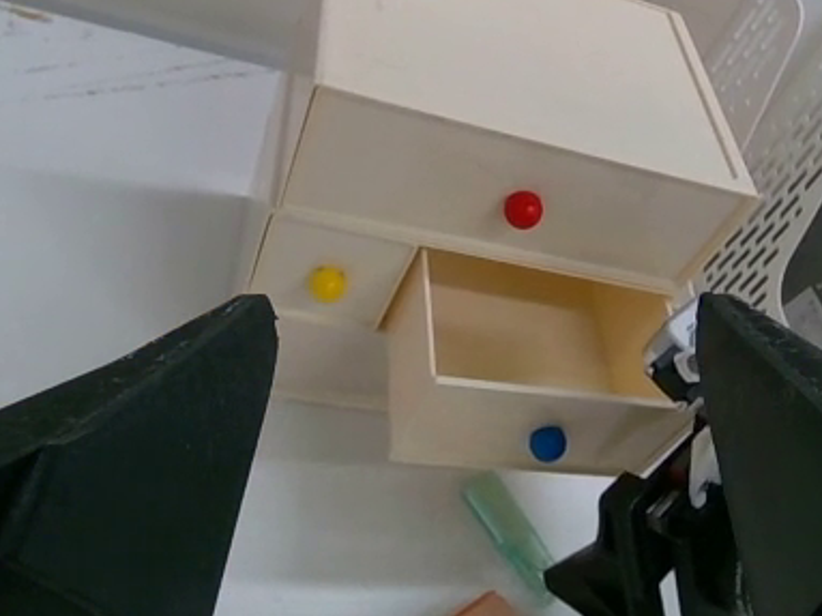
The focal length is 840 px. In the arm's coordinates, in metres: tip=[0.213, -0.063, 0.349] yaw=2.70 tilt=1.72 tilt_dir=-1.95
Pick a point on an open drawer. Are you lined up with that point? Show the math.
Open drawer: at (518, 359)
Where the gripper would land if it went straight down: below the image
Error right in the image ≈ 0.116 m
Error up in the image ≈ 0.215 m
Image right, in the arm's axes = (cos(yaw), sin(yaw)) = (cos(2.70), sin(2.70)) = (-0.904, 0.427)
Image up, in the arm's axes = (-sin(yaw), cos(yaw)) = (-0.427, -0.904)
Move = error right · image right + error up · image up = 0.116 · (-0.904, 0.427) + 0.215 · (-0.427, -0.904) = (-0.197, -0.145) m
New position = tip + move = (0.213, -0.063) + (-0.197, -0.145) = (0.016, -0.208) m
Length of the move = √((-0.197)² + (-0.145)²) = 0.245 m
Lined up (within 0.02 m)? 0.245 ≥ 0.02, so no
